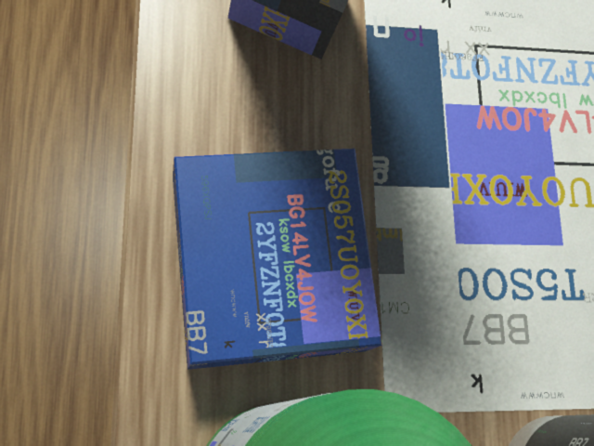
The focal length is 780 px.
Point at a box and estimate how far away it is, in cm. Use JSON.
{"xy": [273, 256], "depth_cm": 29.5}
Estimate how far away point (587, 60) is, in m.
0.374
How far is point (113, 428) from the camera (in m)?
0.295
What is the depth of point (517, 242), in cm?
34.3
